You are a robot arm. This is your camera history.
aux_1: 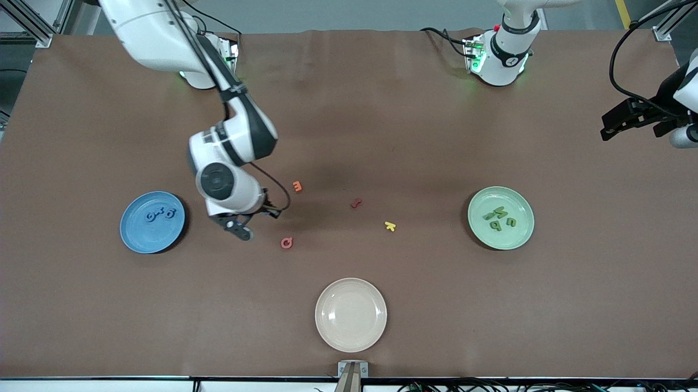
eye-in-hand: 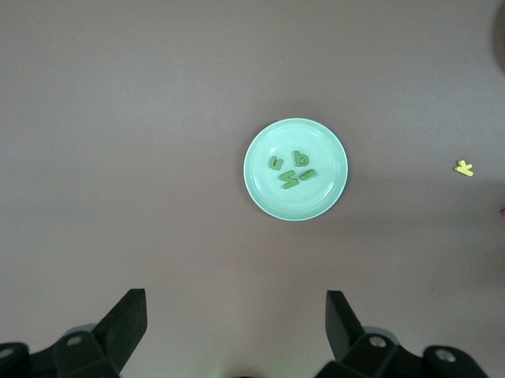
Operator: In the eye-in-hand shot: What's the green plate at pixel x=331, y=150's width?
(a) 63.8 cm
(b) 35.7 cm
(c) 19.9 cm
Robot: (c) 19.9 cm
